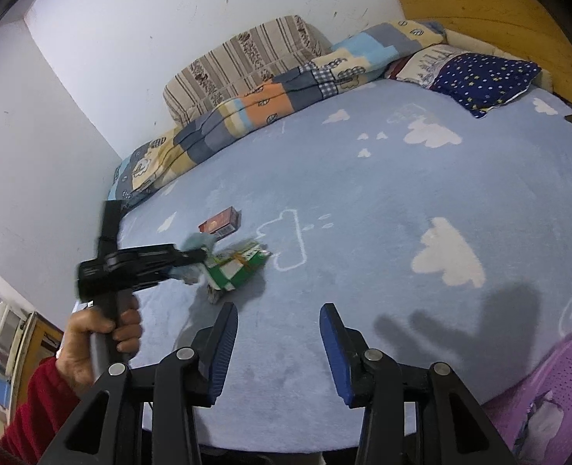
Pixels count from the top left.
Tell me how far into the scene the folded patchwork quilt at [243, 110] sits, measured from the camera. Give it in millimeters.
Somewhere near 815 mm.

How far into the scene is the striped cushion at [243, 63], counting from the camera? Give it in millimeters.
Estimated at 871 mm.

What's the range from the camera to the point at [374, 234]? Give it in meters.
Somewhere near 0.295 m.

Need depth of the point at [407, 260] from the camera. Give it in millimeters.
About 249 mm from the camera.

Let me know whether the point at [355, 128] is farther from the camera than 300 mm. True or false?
true

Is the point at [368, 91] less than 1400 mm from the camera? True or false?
true

